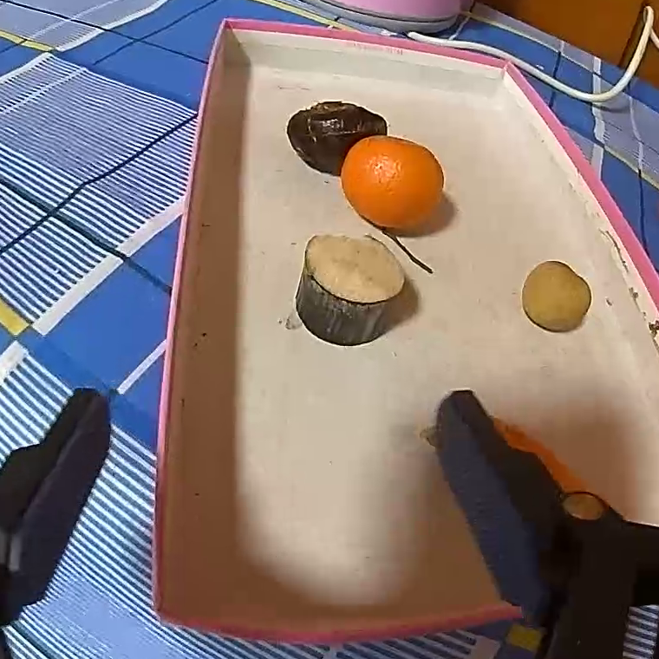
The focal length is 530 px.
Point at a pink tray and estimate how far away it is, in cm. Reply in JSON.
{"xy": [190, 255], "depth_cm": 16.8}
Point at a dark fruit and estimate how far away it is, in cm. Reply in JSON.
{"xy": [333, 135], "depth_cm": 21.9}
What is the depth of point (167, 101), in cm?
27.9
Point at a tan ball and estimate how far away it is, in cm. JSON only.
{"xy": [556, 296], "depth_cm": 17.7}
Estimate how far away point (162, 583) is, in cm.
9.5
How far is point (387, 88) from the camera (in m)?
0.307
